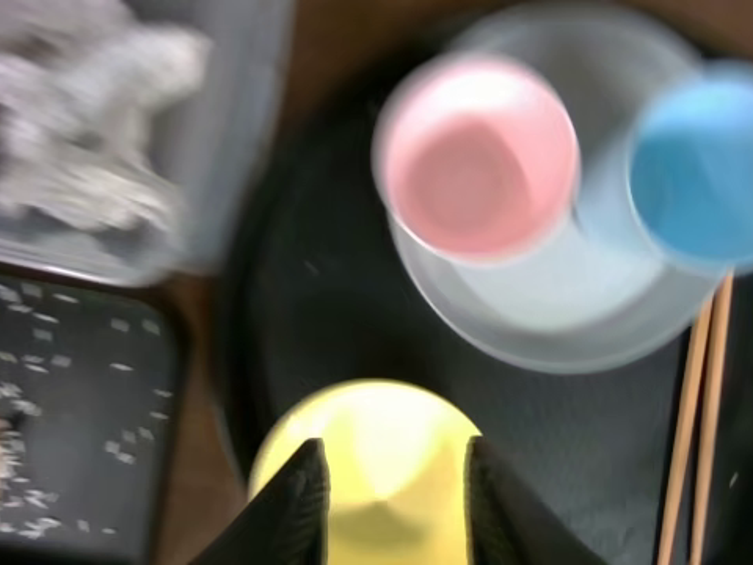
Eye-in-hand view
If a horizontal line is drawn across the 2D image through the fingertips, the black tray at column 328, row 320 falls above it.
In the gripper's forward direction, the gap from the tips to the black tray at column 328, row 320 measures 7.0 inches.
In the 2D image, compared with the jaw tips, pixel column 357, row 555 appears lower.
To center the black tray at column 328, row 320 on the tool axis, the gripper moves 1.6 inches left and 2.8 inches down.
